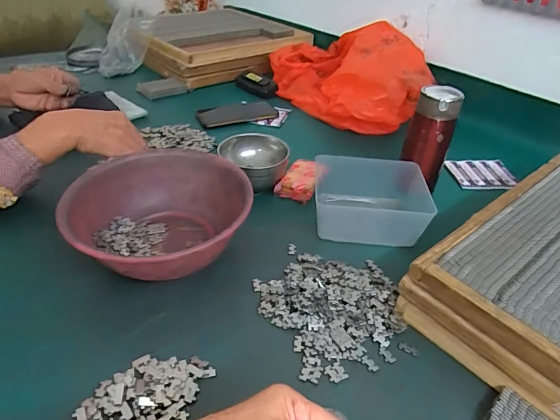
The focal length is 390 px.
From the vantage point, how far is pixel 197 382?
0.364 meters

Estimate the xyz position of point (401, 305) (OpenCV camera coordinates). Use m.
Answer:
(0.133, 0.104, 0.431)

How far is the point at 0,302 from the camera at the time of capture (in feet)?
1.433

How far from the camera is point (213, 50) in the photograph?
0.962m

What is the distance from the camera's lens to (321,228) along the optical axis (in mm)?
537

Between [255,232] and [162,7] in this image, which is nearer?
[255,232]

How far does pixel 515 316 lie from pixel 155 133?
0.653 m

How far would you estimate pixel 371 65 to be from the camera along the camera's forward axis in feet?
2.458

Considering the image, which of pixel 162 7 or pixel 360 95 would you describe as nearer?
pixel 360 95

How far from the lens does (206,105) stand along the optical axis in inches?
35.94

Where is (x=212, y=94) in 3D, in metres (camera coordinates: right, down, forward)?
(-0.161, -0.274, 0.939)

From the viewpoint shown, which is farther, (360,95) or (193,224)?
(360,95)

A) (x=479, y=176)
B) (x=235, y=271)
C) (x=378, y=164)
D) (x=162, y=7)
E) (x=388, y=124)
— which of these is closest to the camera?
(x=235, y=271)

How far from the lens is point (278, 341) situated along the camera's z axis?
1.332 feet

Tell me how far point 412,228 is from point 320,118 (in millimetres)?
402

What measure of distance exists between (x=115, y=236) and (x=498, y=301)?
0.440 meters

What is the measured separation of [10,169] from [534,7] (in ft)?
2.864

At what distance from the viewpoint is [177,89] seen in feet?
3.045

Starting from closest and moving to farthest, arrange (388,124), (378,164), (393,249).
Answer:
(393,249) < (378,164) < (388,124)

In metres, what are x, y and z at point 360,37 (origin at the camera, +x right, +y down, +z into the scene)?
(0.168, -0.357, 0.819)

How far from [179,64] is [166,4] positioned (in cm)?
70.3

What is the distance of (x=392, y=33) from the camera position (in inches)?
31.72

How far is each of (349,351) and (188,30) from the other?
1102 millimetres
